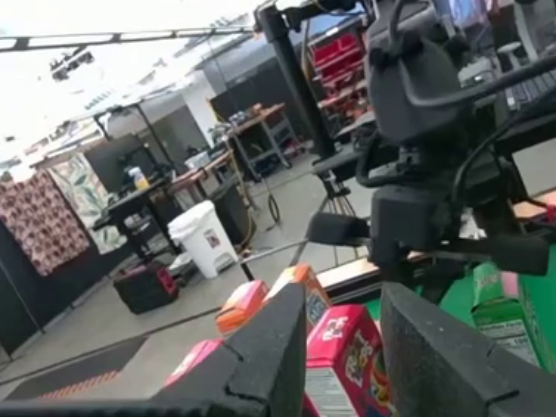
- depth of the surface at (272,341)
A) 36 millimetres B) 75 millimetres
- B)
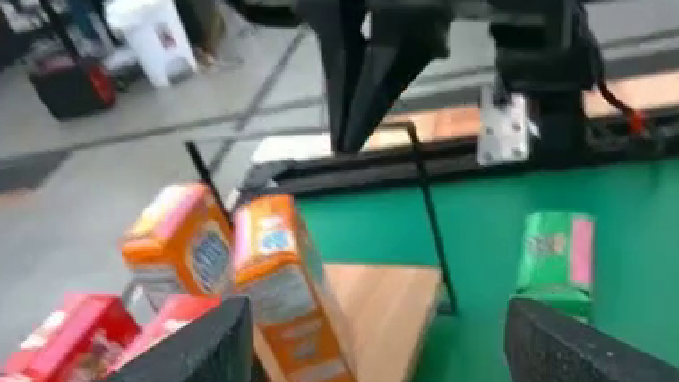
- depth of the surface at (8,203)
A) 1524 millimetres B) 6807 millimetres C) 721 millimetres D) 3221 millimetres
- D)
